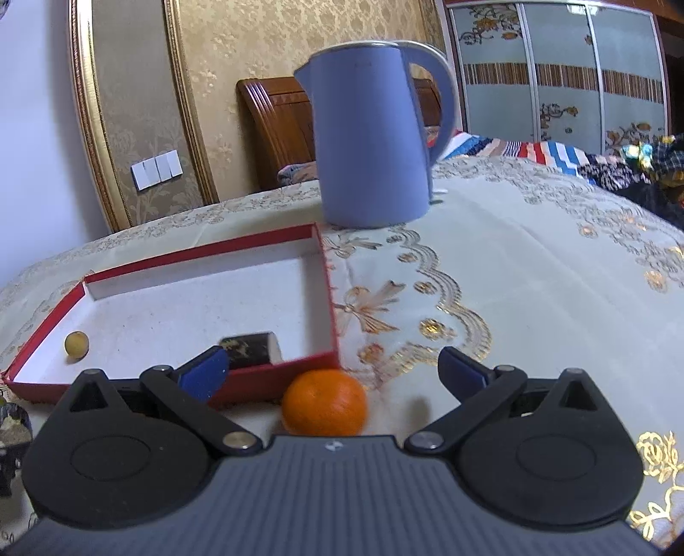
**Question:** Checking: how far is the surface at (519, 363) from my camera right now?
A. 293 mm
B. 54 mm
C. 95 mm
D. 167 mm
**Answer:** D

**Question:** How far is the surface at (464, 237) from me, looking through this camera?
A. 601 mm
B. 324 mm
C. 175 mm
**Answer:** B

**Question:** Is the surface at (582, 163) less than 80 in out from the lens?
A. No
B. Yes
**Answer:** B

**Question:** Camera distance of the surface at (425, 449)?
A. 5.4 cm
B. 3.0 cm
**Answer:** A

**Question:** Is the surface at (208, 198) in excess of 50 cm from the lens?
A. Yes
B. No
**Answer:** A

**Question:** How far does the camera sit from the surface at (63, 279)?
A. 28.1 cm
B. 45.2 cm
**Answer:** B

